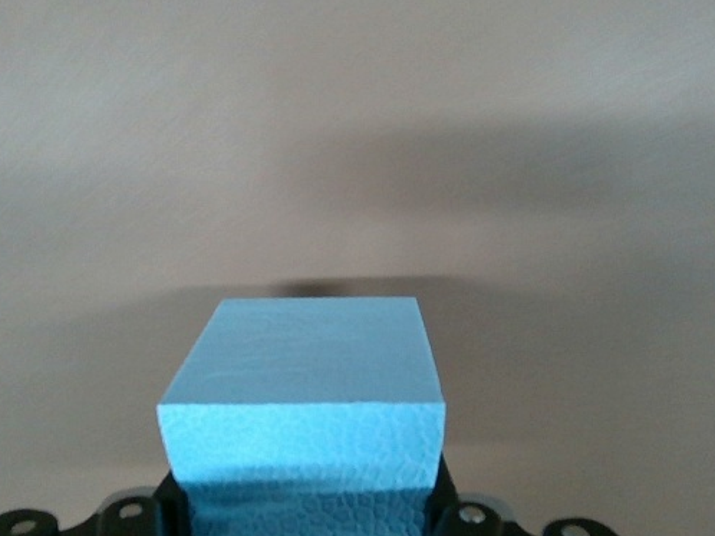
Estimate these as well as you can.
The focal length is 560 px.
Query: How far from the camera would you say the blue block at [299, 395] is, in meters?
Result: Roughly 0.123 meters.
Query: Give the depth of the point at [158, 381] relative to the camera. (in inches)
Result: About 8.6 inches from the camera.
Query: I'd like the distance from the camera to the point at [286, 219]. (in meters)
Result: Looks like 0.209 meters.
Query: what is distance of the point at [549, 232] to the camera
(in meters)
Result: The depth is 0.214 meters.
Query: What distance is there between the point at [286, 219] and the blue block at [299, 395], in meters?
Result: Close to 0.099 meters.
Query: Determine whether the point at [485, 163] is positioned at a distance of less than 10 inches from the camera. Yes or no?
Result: Yes
